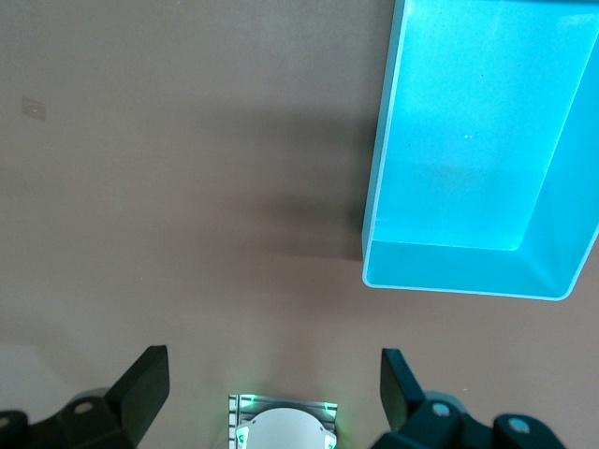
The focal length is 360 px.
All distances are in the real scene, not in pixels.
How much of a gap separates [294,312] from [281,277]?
67 millimetres

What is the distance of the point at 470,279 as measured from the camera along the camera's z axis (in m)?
0.430

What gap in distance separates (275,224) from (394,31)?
0.272 meters

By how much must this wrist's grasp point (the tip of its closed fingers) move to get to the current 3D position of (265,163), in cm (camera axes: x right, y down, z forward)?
(-3.6, -14.0, 30.1)

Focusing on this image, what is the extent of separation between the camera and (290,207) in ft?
1.602

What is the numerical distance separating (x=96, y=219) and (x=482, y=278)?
0.517 metres

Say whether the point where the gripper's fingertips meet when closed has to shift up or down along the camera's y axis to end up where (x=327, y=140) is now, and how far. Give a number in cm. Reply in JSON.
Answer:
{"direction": "up", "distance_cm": 16.6}

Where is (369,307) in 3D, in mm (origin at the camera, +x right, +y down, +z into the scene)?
(102, 124, 551)

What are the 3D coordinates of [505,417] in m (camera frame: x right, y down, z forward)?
(0.057, 0.054, 0.101)

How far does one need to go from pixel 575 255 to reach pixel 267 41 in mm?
420

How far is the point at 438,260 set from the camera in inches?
18.25

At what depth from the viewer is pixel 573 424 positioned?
0.641 m

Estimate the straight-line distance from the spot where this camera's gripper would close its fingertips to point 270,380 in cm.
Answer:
50.6

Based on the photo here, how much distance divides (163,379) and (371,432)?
25.29 inches

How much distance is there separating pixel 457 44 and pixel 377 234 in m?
0.244

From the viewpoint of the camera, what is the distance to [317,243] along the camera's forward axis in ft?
1.672

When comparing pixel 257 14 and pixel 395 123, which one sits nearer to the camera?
pixel 257 14

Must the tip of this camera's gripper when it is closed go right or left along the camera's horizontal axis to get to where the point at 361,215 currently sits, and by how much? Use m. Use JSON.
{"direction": "right", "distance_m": 0.092}

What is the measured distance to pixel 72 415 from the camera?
0.334 feet

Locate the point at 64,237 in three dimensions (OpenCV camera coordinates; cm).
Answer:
(-34.6, 1.6, 52.2)

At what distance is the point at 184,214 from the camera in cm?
49.9

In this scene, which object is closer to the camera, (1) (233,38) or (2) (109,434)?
(2) (109,434)

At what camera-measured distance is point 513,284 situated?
42.6cm

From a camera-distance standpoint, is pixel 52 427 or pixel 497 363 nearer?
pixel 52 427

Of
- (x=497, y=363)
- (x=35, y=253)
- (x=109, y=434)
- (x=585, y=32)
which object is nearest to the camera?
(x=109, y=434)

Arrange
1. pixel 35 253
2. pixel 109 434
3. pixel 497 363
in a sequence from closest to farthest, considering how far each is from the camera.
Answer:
pixel 109 434 → pixel 35 253 → pixel 497 363

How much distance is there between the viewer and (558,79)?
0.408 m
